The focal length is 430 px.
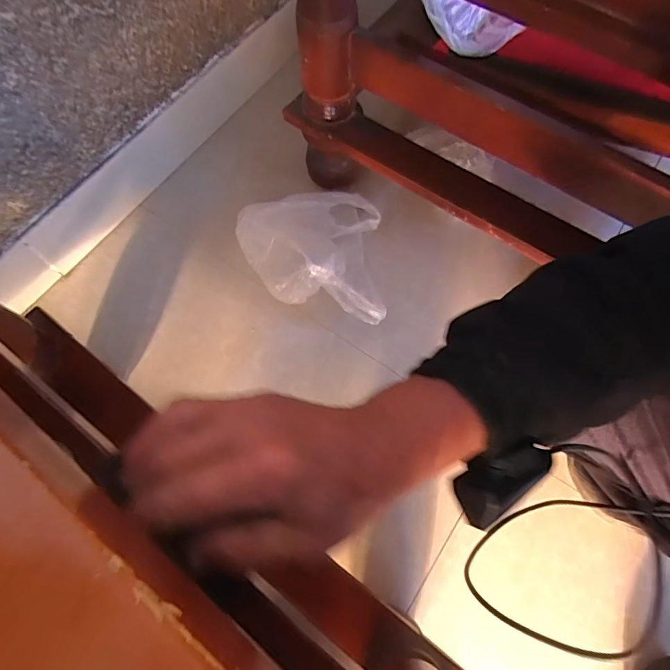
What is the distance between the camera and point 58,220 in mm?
730

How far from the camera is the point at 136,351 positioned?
73.7 centimetres

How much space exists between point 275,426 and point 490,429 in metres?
0.124

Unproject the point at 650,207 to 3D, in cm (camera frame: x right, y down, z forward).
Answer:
(37.7, -15.2, 51.9)

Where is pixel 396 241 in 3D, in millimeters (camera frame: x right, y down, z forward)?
(115, -176, 814)

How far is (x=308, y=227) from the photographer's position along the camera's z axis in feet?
2.512

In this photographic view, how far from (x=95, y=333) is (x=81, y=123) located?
32.9 cm

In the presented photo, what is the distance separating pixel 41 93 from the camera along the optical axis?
0.604 meters

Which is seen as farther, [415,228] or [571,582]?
[415,228]

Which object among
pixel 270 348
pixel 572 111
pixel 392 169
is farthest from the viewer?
pixel 270 348

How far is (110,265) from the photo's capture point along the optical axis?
0.785 metres

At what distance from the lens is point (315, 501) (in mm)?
201

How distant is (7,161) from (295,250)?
42.4cm

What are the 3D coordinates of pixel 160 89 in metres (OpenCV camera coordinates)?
(-0.304, -0.427, 0.757)

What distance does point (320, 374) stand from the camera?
73.4cm

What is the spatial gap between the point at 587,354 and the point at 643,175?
1.189 ft

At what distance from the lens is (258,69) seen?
2.839 feet

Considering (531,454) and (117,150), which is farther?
(117,150)

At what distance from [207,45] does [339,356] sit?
2.005 feet

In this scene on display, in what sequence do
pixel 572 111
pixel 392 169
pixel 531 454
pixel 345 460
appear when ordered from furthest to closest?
pixel 392 169, pixel 572 111, pixel 531 454, pixel 345 460

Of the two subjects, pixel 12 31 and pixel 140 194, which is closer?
pixel 12 31

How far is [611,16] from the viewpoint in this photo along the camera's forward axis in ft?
1.207

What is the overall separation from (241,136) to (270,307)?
1.272 feet
